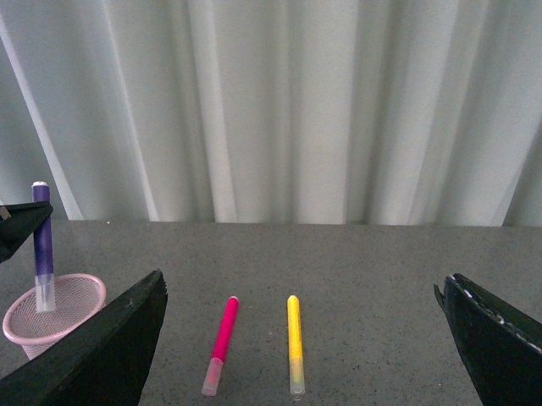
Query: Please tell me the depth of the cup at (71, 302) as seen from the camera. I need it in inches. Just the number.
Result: 14.3
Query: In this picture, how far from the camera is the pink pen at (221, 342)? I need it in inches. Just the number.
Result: 15.7
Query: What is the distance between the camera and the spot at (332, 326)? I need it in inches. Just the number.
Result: 16.9
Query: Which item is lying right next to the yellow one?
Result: The pink pen
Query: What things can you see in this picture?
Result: There are purple, pink and yellow pens, a pale pink basket, a grey tabletop, a white curtain and black gripper parts.
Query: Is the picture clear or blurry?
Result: Mostly clear
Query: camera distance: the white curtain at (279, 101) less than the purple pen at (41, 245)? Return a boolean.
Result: false
